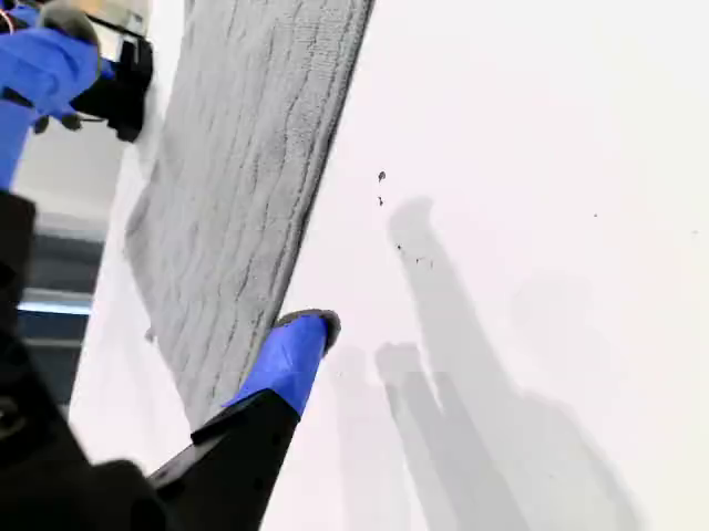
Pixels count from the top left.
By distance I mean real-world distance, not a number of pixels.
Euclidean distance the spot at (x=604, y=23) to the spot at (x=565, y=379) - 79 millimetres.
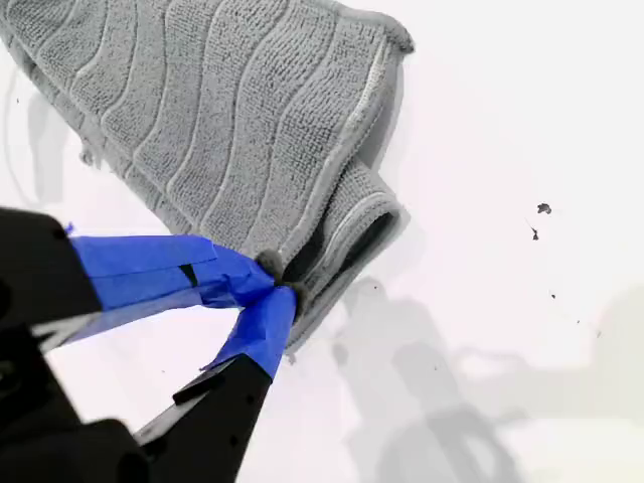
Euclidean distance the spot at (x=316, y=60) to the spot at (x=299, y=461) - 159 millimetres.
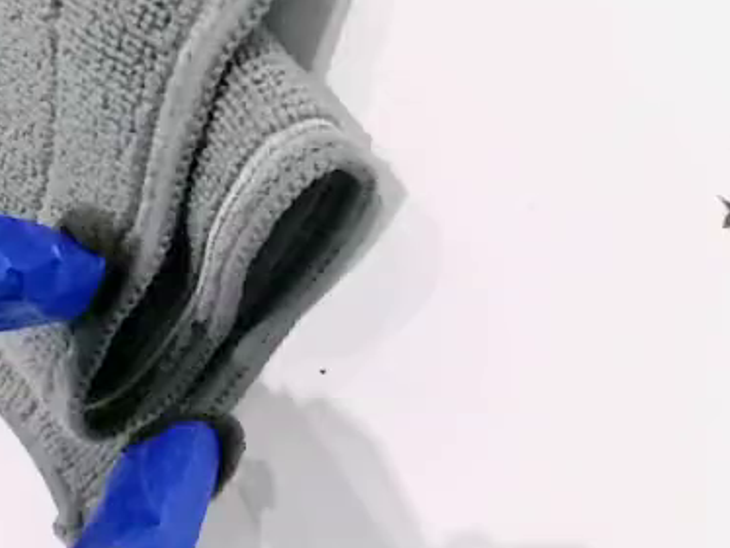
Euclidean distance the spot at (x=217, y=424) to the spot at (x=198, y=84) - 51 millimetres.
